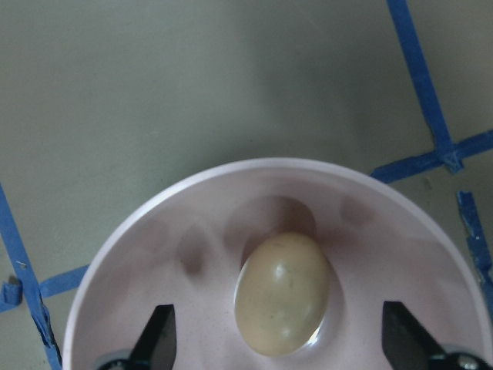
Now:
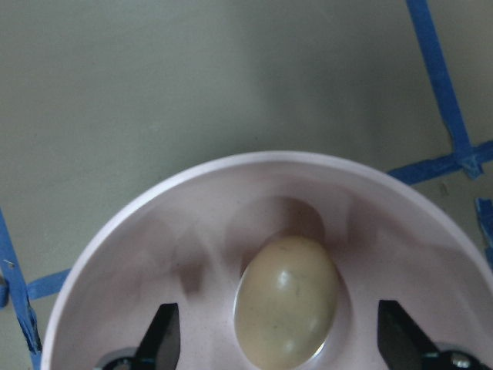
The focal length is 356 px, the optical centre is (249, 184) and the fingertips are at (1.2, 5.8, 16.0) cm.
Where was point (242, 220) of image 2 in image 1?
[240, 218]
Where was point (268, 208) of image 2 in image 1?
[264, 206]
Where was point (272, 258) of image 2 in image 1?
[267, 254]
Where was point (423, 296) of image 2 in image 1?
[407, 282]
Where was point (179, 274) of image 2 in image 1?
[183, 270]
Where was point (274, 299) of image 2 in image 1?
[270, 292]
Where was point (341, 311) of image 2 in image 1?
[333, 300]
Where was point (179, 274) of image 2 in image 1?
[183, 269]
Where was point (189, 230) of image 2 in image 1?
[191, 228]
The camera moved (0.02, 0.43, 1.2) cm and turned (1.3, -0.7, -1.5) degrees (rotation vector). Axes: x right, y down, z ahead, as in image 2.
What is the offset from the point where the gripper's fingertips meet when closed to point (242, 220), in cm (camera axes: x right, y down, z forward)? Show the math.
Match in image 1: (240, 218)
Lens distortion: small
Without the rotation = (240, 218) rotated by (-1.3, 0.7, 1.5) degrees = (243, 226)
Shift in y = 226 - 220 = 6 px, too small to triangulate
Estimated depth ≈ 16.9 cm
Right of the camera = (x - centre x) * depth / focal length = (242 - 249) * 16.9 / 356 = -0.3 cm
Down from the camera = (y - centre y) * depth / focal length = (220 - 184) * 16.9 / 356 = 1.7 cm
Offset = (right, down, depth) - fingertips = (-0.3, 1.7, 16.9) - (1.2, 5.8, 16.0) = (-1.5, -4.1, 0.9) cm
Between the fingers? no
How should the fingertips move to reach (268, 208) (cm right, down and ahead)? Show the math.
Match in image 1: (264, 206)
Lens distortion: small
Without the rotation = (264, 206) rotated by (-1.3, 0.7, 1.5) degrees = (268, 215)
Shift in y = 215 - 208 = 7 px, too small to triangulate
Estimated depth ≈ 16.7 cm
Right of the camera = (x - centre x) * depth / focal length = (268 - 249) * 16.7 / 356 = 0.9 cm
Down from the camera = (y - centre y) * depth / focal length = (208 - 184) * 16.7 / 356 = 1.1 cm
Offset = (right, down, depth) - fingertips = (0.9, 1.1, 16.7) - (1.2, 5.8, 16.0) = (-0.3, -4.7, 0.7) cm
Between the fingers? no
